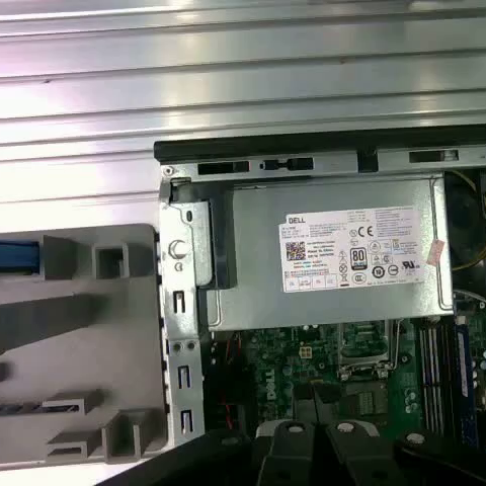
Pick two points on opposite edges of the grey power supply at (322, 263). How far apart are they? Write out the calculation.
True size: about 7.7 cm
Opposite edges: (317, 182), (327, 323)
Apparent size = sqrt((327 - 317)^2 + (323 - 182)^2) = 141 px
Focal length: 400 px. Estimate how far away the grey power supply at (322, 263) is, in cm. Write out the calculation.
Depth = focal length * true size / apparent size = 400 * 7.7 / 141 = 21.8 cm
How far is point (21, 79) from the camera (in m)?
0.378
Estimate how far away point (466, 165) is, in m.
0.215
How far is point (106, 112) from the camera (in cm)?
37.8
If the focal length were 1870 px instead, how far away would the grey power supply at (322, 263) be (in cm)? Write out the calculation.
Depth = focal length * true size / apparent size = 1870 * 7.7 / 141 = 102.1 cm
